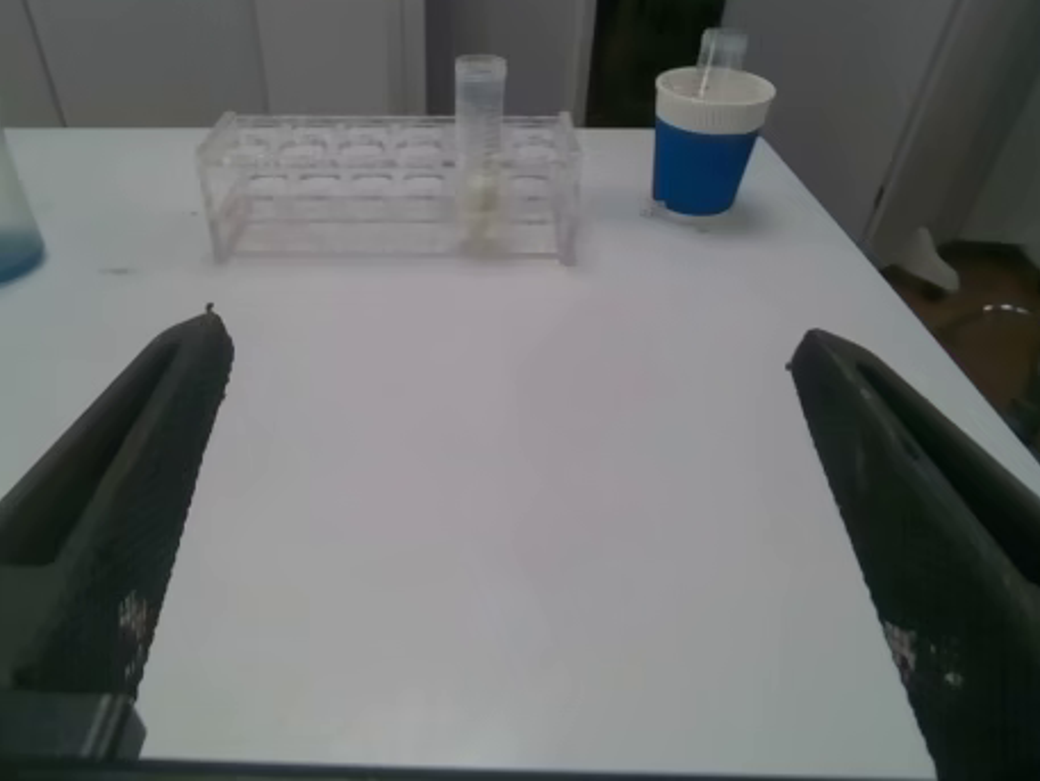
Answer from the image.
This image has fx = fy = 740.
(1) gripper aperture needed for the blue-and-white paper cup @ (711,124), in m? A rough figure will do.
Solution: That'd be about 0.06 m.
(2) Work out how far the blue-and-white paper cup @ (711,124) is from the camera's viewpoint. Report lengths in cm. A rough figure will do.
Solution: Approximately 48 cm.
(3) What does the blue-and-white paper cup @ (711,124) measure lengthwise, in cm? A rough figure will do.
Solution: Probably 10 cm.
